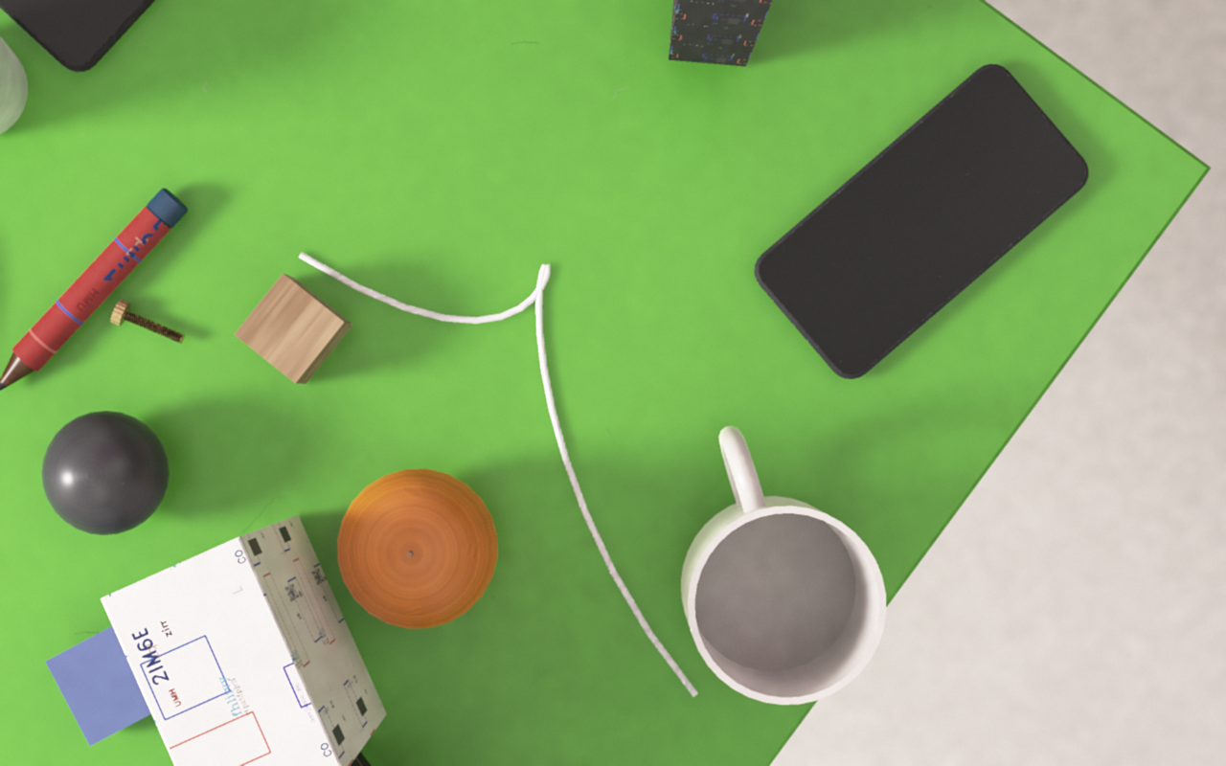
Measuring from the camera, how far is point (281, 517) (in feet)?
3.449

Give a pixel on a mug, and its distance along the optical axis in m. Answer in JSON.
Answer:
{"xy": [780, 593], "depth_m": 1.047}

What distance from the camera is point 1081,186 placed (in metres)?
1.045

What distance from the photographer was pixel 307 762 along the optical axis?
0.885 m

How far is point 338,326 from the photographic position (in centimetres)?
101.6

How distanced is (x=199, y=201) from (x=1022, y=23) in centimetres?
94.8

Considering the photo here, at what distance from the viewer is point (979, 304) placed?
1.052 m

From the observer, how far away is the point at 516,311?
1.049 m

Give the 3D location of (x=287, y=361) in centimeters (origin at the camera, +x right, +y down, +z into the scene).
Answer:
(-14.7, -1.0, 101.6)

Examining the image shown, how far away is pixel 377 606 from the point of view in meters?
0.996

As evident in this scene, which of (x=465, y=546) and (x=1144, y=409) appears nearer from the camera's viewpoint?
(x=465, y=546)

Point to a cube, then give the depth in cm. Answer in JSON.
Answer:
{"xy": [293, 329], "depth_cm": 101.6}

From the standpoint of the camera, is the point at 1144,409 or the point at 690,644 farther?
the point at 1144,409

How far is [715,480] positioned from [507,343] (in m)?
0.117

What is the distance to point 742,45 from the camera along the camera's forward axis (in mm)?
991

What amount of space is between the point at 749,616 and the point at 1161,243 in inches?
34.78

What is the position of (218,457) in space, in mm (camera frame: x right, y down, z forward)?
(-185, 35, 1051)

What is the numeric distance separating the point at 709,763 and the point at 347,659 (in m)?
0.178
